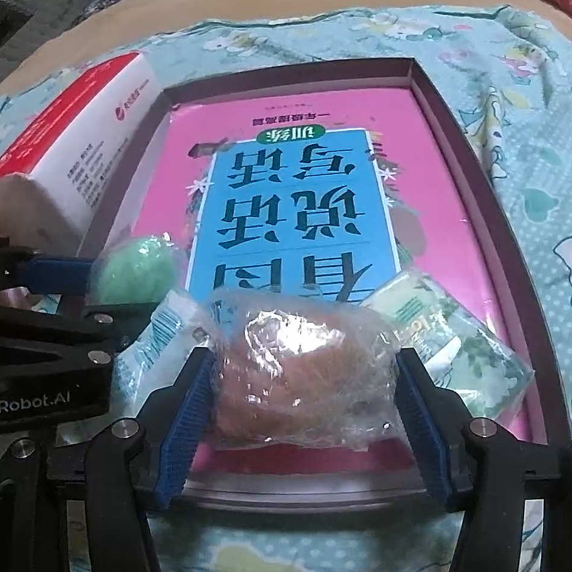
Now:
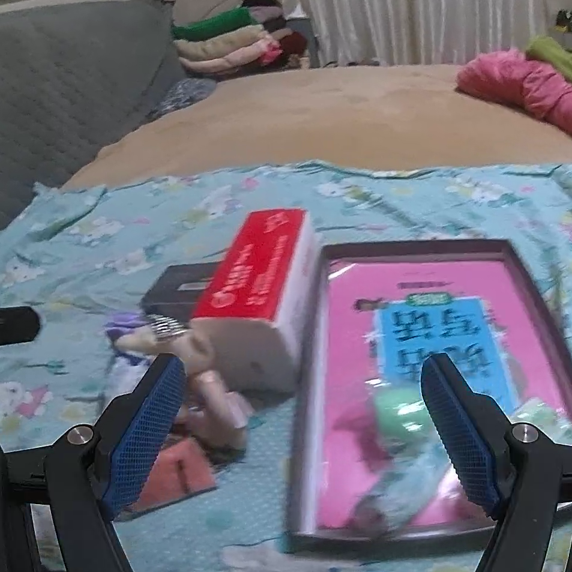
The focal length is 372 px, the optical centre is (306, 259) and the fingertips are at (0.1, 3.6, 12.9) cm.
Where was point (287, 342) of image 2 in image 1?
[55, 197]
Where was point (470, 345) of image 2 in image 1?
[335, 188]
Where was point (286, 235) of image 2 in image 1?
[97, 80]
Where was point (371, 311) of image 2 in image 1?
[210, 155]
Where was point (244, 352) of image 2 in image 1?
[26, 218]
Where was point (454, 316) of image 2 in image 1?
[319, 152]
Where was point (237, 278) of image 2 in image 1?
[26, 136]
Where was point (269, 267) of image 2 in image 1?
[59, 115]
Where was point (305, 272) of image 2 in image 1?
[119, 117]
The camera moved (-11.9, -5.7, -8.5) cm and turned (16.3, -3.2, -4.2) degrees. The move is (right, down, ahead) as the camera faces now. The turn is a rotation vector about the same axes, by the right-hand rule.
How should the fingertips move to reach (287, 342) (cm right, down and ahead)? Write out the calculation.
Match in image 1: (55, 197)
Lens distortion: too large to triangulate
Estimated depth ≈ 27.3 cm
Right of the camera = (x − centre x) × depth / focal length = (287 − 306) × 27.3 / 372 = -1.4 cm
Down from the camera = (y − centre y) × depth / focal length = (342 − 259) × 27.3 / 372 = 6.1 cm
Offset = (right, down, depth) − fingertips = (-1.4, 6.1, 27.3) − (0.1, 3.6, 12.9) = (-1.5, 2.5, 14.4) cm
Between the fingers? no
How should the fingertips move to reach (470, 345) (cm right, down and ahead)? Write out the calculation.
Match in image 1: (335, 188)
Lens distortion: too large to triangulate
Estimated depth ≈ 31.2 cm
Right of the camera ≈ 15.1 cm
Down from the camera ≈ 7.9 cm
Offset = (right, down, depth) − fingertips = (15.1, 7.9, 31.2) − (0.1, 3.6, 12.9) = (15.0, 4.3, 18.3) cm
Between the fingers? no
